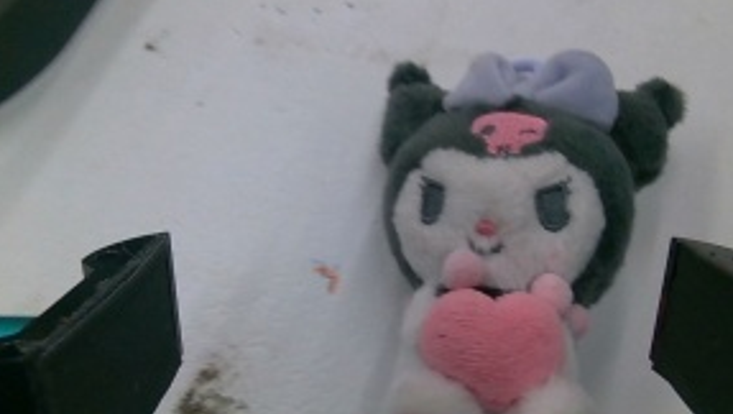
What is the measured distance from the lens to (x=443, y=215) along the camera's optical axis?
0.443ft

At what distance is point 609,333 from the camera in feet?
0.53

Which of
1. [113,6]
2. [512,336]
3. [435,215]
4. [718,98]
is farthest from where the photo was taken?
[113,6]

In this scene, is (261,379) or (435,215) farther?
(261,379)

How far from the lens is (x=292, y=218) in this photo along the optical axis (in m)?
0.19

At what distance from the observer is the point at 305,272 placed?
0.18 m

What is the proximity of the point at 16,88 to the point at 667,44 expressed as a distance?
10.40 inches

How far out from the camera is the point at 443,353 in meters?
0.11

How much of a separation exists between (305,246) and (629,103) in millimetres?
108

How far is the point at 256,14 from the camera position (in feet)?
0.79

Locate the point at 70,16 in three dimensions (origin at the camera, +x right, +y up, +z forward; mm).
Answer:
(-132, 85, 248)

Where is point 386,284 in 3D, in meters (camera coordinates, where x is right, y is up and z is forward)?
(0.007, -0.025, 0.178)

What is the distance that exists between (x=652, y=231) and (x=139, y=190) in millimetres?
179

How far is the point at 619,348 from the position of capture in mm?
159

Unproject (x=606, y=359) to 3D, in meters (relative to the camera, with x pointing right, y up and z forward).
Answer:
(0.069, -0.044, 0.158)

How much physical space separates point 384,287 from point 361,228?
2.3 cm

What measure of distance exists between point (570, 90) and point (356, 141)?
0.08 metres

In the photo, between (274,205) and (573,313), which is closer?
(573,313)

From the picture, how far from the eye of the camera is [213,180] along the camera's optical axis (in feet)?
0.68

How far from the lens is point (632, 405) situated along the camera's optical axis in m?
0.15

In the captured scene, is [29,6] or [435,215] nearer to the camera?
[435,215]

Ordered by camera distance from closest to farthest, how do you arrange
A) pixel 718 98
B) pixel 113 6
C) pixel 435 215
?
pixel 435 215, pixel 718 98, pixel 113 6

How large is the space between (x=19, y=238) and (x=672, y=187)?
0.23 m
